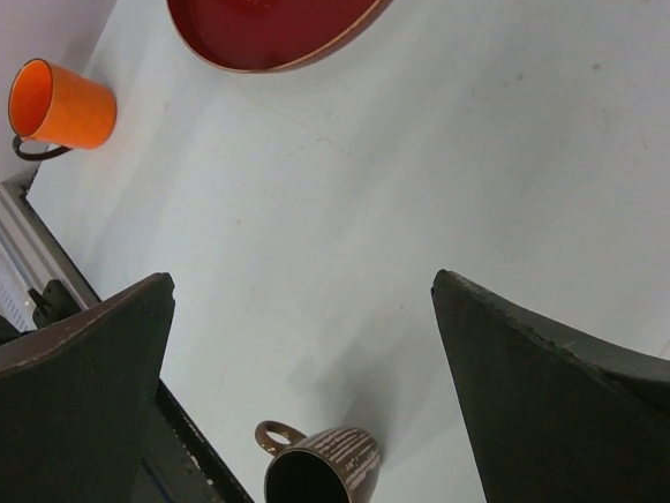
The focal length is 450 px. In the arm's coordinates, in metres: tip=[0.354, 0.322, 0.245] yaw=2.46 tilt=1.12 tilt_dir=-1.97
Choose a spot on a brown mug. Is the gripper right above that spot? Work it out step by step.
Brown mug: at (336, 465)
Where the gripper would land: (454, 291)
Gap right in the image ~ -0.064 m
Gap up in the image ~ -0.112 m
Image right, in the arm's axes = (cos(yaw), sin(yaw)) = (cos(2.46), sin(2.46)) = (-0.777, 0.630)
Image up, in the arm's axes = (-sin(yaw), cos(yaw)) = (-0.630, -0.777)
Move = gap right * image right + gap up * image up = -0.064 * (-0.777, 0.630) + (-0.112) * (-0.630, -0.777) = (0.120, 0.047) m
New position = tip + move = (0.354, 0.322) + (0.120, 0.047) = (0.474, 0.369) m
Length of the move = sqrt(0.120**2 + 0.047**2) = 0.129 m
Lined up (within 0.02 m)? 0.129 >= 0.02, so no
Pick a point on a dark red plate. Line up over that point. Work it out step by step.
Dark red plate: at (279, 17)
Where the gripper would land: (454, 291)
Gap right in the image ~ -0.146 m
Gap up in the image ~ 0.263 m
Image right, in the arm's axes = (cos(yaw), sin(yaw)) = (cos(2.46), sin(2.46)) = (-0.777, 0.630)
Image up, in the arm's axes = (-sin(yaw), cos(yaw)) = (-0.630, -0.777)
Move = gap right * image right + gap up * image up = -0.146 * (-0.777, 0.630) + 0.263 * (-0.630, -0.777) = (-0.052, -0.296) m
New position = tip + move = (0.354, 0.322) + (-0.052, -0.296) = (0.302, 0.026) m
Length of the move = sqrt((-0.052)**2 + (-0.296)**2) = 0.301 m
Lined up to begin with (within 0.02 m)? 0.301 >= 0.02, so no
